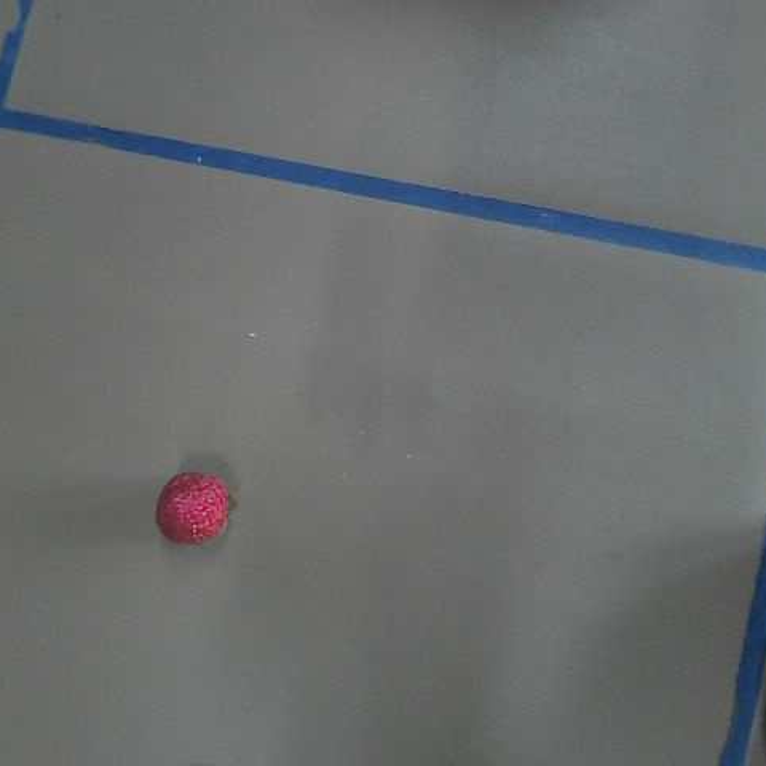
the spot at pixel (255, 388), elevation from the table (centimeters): 0.0
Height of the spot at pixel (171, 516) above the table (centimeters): 2.8
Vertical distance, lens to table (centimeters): 32.8
